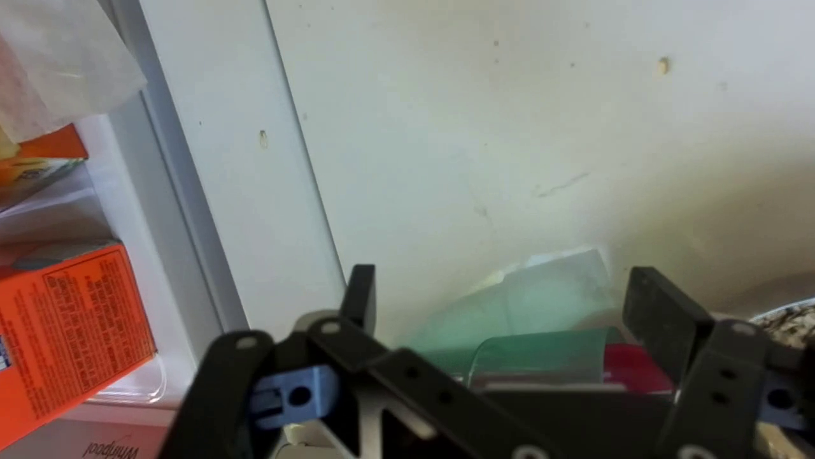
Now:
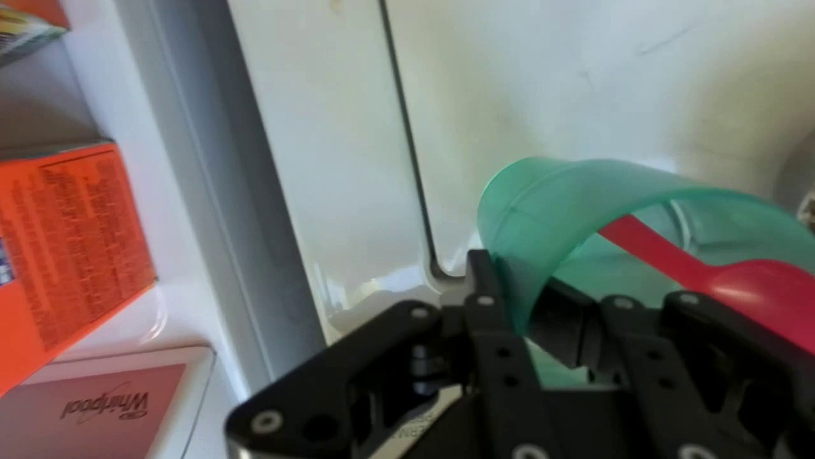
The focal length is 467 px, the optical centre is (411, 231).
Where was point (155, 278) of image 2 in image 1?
[155, 351]
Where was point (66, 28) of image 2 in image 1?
[84, 157]
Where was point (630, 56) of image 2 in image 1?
[528, 195]
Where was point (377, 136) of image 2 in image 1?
[307, 252]
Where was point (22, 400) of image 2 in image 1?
[65, 432]
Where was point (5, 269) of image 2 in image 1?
[3, 358]
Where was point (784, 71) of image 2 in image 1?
[708, 220]
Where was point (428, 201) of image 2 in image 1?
hidden
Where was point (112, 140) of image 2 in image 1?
[119, 241]
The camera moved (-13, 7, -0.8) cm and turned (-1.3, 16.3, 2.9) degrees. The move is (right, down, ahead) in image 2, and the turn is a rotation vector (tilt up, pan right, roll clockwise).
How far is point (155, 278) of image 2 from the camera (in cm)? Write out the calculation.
Same point in image 1: (155, 351)
Lens distortion: small
Without the rotation = (155, 351) rotated by (1.3, -16.3, -2.9) degrees = (-45, 386)
Parallax in x = -45 - 155 = -200 px
Pixels from centre = -45 - 411 = -456 px
Depth = (focal length · move right - pixels from centre · move ahead) / parallax = (467 · (-13) - (-456) · (-0.8)) / (-200) = (-6071 - 364.8) / (-200) = -6435.8 / (-200) = 32.2 cm
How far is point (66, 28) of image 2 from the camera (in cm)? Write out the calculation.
Same point in image 1: (84, 157)
Lens distortion: small
Without the rotation = (84, 157) rotated by (1.3, -16.3, -2.9) degrees = (-180, 147)
Parallax in x = -180 - 66 = -246 px
Pixels from centre = -180 - 411 = -591 px
Depth = (focal length · move right - pixels from centre · move ahead) / parallax = (467 · (-13) - (-591) · (-0.8)) / (-246) = (-6071 - 472.8) / (-246) = -6543.8 / (-246) = 26.6 cm
